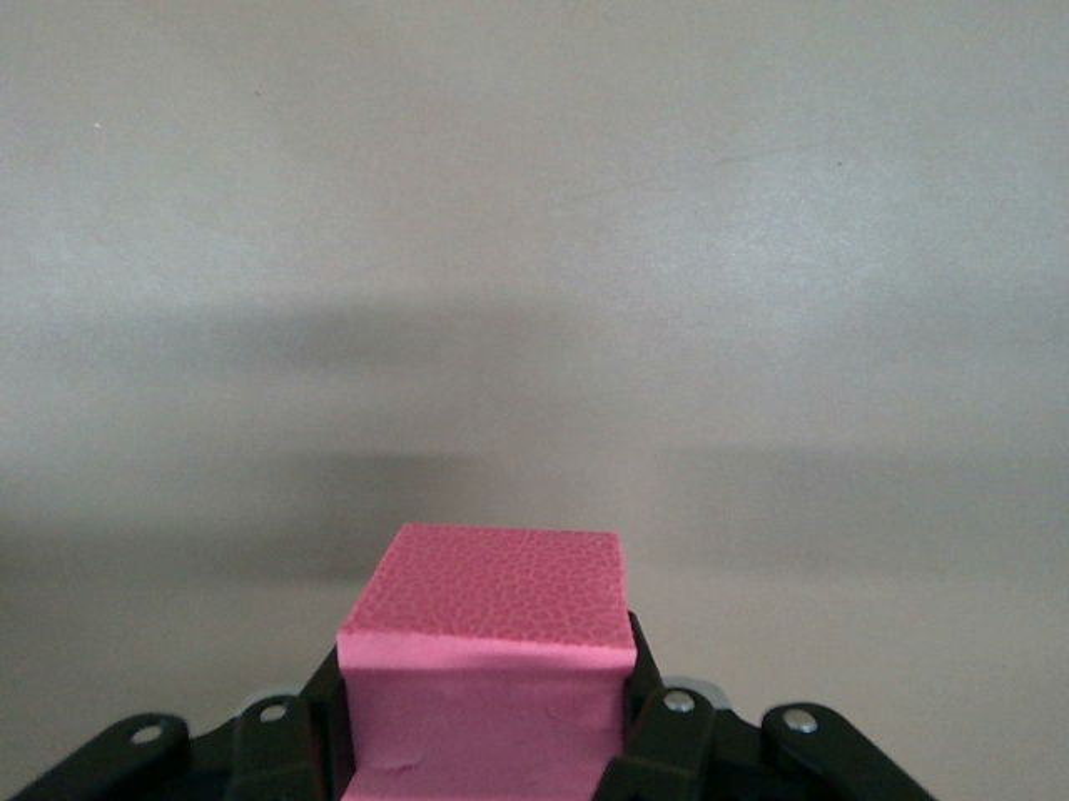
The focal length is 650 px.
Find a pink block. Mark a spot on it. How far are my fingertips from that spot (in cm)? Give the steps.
Where the fingertips would meet: pixel (495, 638), depth: about 16.4 cm
Pink block: pixel (488, 646), depth: about 12.3 cm
Ahead = object depth - fingertip depth = 12.3 - 16.4 = -4.1 cm
Right of the fingertips: about 0.1 cm
Down from the fingertips: about -1.3 cm
Distance = sqrt(ahead^2 + right^2 + down^2) = sqrt((-4.1)^2 + 0.1^2 + (-1.3)^2) = 4.3 cm
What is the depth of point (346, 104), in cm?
29.8
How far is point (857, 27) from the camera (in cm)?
28.4
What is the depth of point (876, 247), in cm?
30.0
